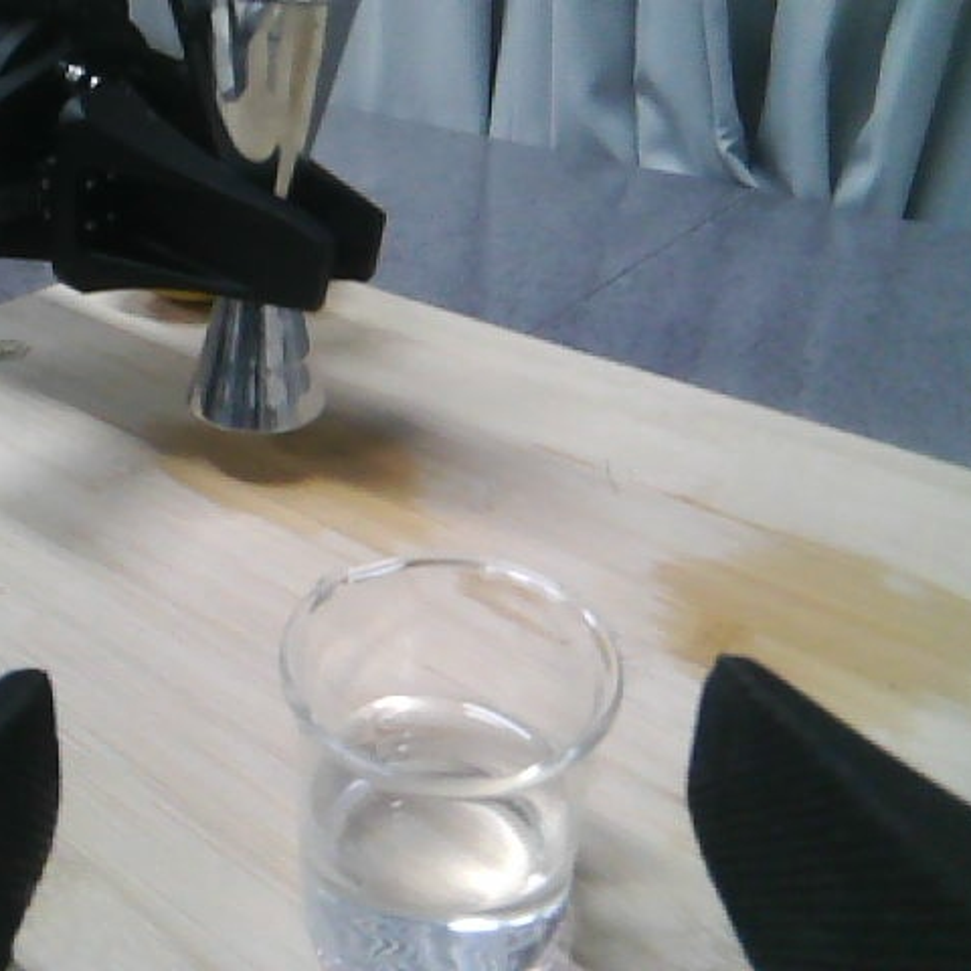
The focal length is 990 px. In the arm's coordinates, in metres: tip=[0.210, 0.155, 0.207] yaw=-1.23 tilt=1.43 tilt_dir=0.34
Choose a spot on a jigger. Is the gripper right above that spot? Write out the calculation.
Jigger: pixel (276, 49)
Where the gripper would land: below the image
Gap right in the image ≈ -0.023 m
Gap up in the image ≈ 0.162 m
Image right, in the arm's axes = (cos(yaw), sin(yaw)) = (cos(-1.23), sin(-1.23)) = (0.334, -0.942)
Image up, in the arm's axes = (-sin(yaw), cos(yaw)) = (0.942, 0.334)
Move = gap right × image right + gap up × image up = -0.023 × (0.334, -0.942) + 0.162 × (0.942, 0.334) = (0.145, 0.076) m
New position = tip + move = (0.210, 0.155) + (0.145, 0.076) = (0.355, 0.231) m
Distance to move = √(0.145² + 0.076²) = 0.164 m
Lined up (within 0.02 m)? 0.164 ≥ 0.02, so no
